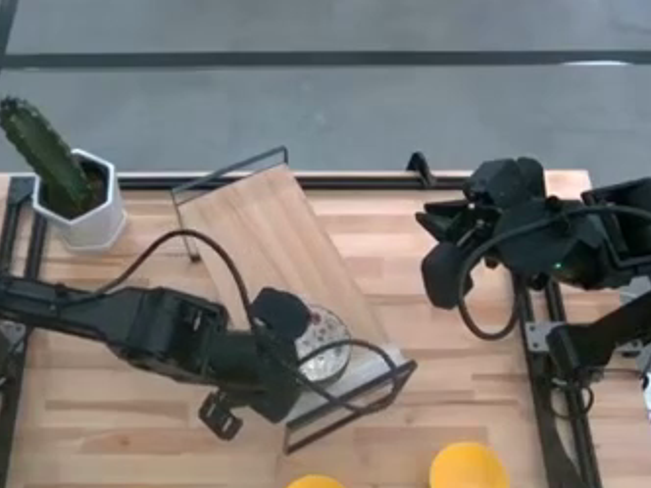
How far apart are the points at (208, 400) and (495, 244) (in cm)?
36.5
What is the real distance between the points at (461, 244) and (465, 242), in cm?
0.5
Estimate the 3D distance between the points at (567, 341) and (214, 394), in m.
0.52
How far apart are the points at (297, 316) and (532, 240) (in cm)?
26.9
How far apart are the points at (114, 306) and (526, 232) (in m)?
0.37
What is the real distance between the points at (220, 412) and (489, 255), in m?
0.34
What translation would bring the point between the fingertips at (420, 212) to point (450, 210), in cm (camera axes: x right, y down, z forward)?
2.6, 0.0, -2.5
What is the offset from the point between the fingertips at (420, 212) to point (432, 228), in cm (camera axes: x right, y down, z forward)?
0.5, 2.0, -3.0
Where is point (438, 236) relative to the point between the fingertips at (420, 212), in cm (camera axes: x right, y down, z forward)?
1.2, 2.9, -3.0
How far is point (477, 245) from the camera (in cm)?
63.5
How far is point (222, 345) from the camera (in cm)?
59.1
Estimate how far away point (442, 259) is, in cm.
60.4
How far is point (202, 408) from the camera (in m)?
0.74
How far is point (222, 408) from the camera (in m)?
0.73
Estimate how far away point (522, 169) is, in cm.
65.7
